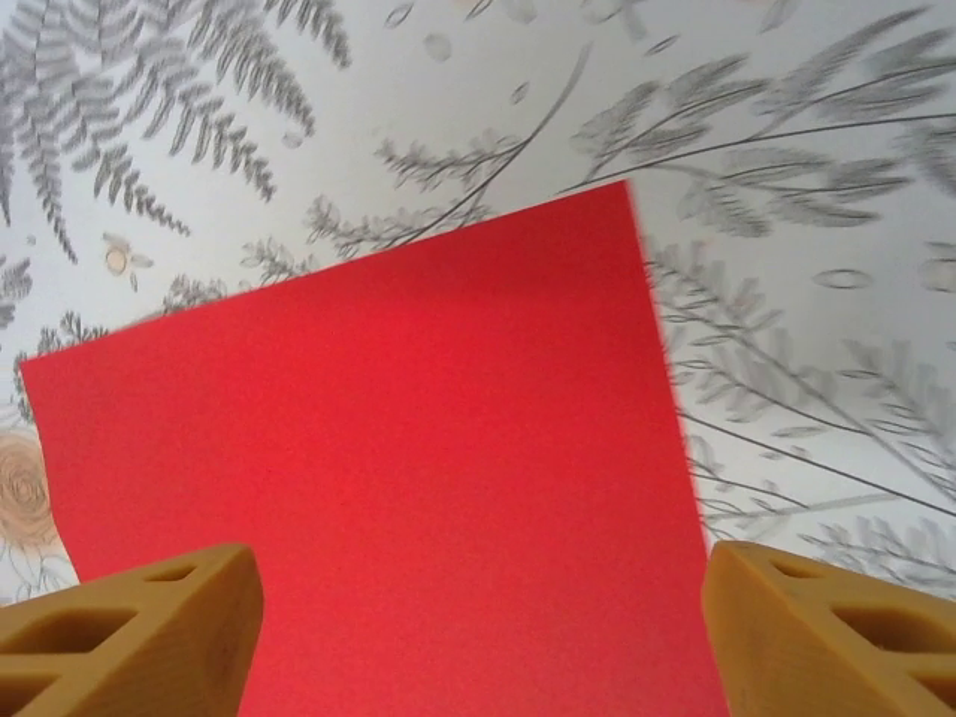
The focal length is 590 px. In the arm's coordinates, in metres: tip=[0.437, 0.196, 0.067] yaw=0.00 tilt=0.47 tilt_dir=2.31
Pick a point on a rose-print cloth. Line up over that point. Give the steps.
Rose-print cloth: pixel (203, 150)
Spot straight below the gripper: (547, 480)
Gap right in the image ≈ -0.092 m
Gap up in the image ≈ 0.082 m
Image right, in the arm's axes = (cos(yaw), sin(yaw)) = (cos(0.00), sin(0.00)) = (1.000, 0.000)
Image up, in the arm's axes = (-sin(yaw), cos(yaw)) = (0.000, 1.000)
Move = gap right × image right + gap up × image up = -0.092 × (1.000, 0.000) + 0.082 × (0.000, 1.000) = (-0.092, 0.082) m
Goal = tip + move = (0.437, 0.196) + (-0.092, 0.082) = (0.345, 0.278) m
Length of the move = √((-0.092)² + 0.082²) = 0.123 m
Already lined up (within 0.02 m)? 0.123 ≥ 0.02, so no
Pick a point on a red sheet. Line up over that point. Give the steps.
Red sheet: pixel (429, 426)
Spot straight below the gripper: (547, 480)
Gap right in the image ≈ -0.030 m
Gap up in the image ≈ 0.011 m
Image right, in the arm's axes = (cos(yaw), sin(yaw)) = (cos(0.00), sin(0.00)) = (1.000, 0.000)
Image up, in the arm's axes = (-sin(yaw), cos(yaw)) = (0.000, 1.000)
Move = gap right × image right + gap up × image up = -0.030 × (1.000, 0.000) + 0.011 × (0.000, 1.000) = (-0.030, 0.011) m
Goal = tip + move = (0.437, 0.196) + (-0.030, 0.011) = (0.407, 0.207) m
Length of the move = √((-0.030)² + 0.011²) = 0.032 m
Already lined up (within 0.02 m)? 0.032 ≥ 0.02, so no
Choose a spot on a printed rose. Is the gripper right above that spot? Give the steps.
Printed rose: pixel (27, 526)
Spot straight below the gripper: (547, 480)
Gap right in the image ≈ -0.178 m
Gap up in the image ≈ -0.034 m
Image right, in the arm's axes = (cos(yaw), sin(yaw)) = (cos(0.00), sin(0.00)) = (1.000, 0.000)
Image up, in the arm's axes = (-sin(yaw), cos(yaw)) = (0.000, 1.000)
Move = gap right × image right + gap up × image up = -0.178 × (1.000, 0.000) + (-0.034) × (0.000, 1.000) = (-0.178, -0.034) m
Goal = tip + move = (0.437, 0.196) + (-0.178, -0.034) = (0.259, 0.162) m
Length of the move = √((-0.178)² + (-0.034)²) = 0.181 m
Lined up (within 0.02 m)? 0.181 ≥ 0.02, so no
